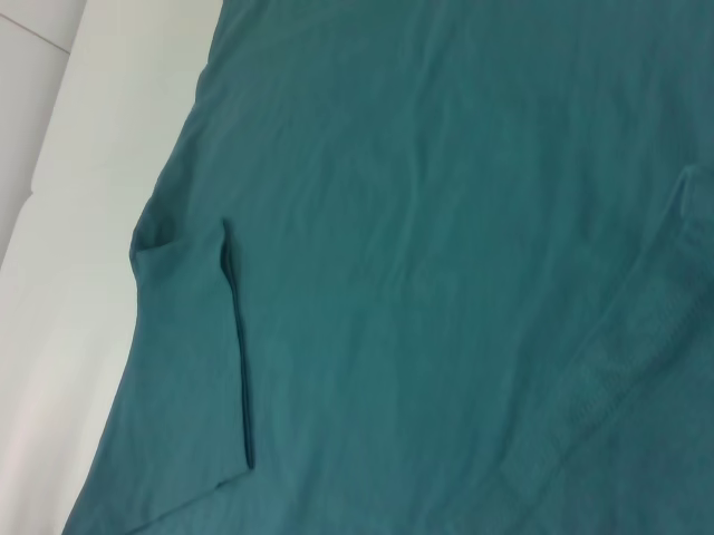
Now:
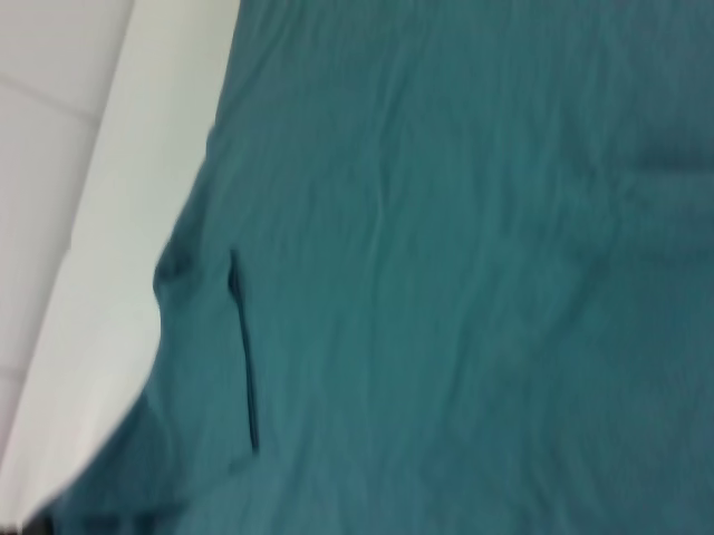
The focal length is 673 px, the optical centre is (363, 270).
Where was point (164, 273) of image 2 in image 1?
[143, 240]
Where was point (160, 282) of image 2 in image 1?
[137, 250]
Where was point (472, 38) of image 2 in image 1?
out of view
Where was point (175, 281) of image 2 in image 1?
[156, 250]
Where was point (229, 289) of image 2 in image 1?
[221, 266]
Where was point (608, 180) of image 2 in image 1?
out of view
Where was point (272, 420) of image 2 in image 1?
[272, 433]
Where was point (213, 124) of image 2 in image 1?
[206, 65]
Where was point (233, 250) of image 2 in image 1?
[227, 220]
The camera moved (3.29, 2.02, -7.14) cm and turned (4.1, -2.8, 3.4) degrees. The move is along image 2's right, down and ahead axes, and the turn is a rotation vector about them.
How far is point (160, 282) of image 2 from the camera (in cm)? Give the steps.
Same point in image 1: (137, 250)
Lens distortion: small
With the camera's turn undone = (137, 250) rotated by (-4.1, 2.8, -3.4) degrees = (173, 310)
Disparity in y = 310 - 282 = 28 px
Pixels from centre = 310 - 270 = 40 px
Depth = (focal length · move down - pixels from centre · move ahead) / disparity = (673 · 2.02 - 40 · (-7.14)) / 28 = (1359.46 - (-285.6)) / 28 = 1645.06 / 28 = 58.8 cm
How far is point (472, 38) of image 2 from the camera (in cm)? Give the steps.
Same point in image 1: out of view, so can't triangulate
Depth ≈ 41.1 cm
